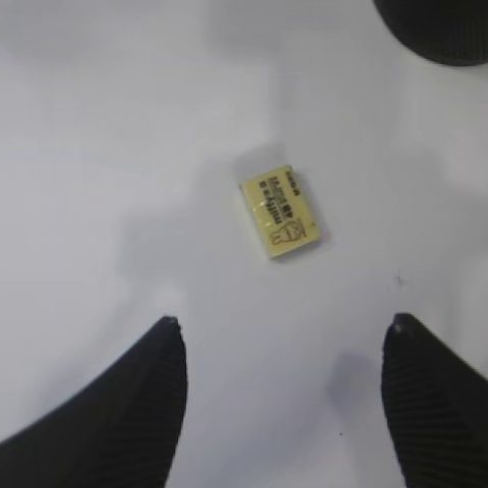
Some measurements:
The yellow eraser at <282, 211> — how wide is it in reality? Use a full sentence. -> The yellow eraser at <282, 211> has a width of 2.3 centimeters.
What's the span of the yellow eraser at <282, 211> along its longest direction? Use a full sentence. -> Judging from the image, the yellow eraser at <282, 211> is about 3.3 centimeters long.
